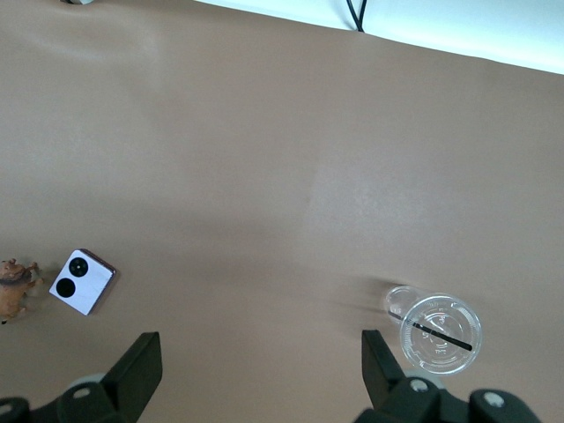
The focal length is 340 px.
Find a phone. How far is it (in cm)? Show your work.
Location: (83, 280)
Edges: (67, 304), (97, 257)
Size in pixels = √((97 - 67)² + (304 - 257)²) = 56 px
Actual size ≈ 9.1 cm
Distance from the camera = focal length · actual size / size in pixels = 340 · 9.1 / 56 = 55.2 cm
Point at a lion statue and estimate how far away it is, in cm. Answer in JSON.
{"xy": [12, 289], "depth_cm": 51.9}
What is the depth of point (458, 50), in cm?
54.7
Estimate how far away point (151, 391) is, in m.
0.136
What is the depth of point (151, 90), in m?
0.559
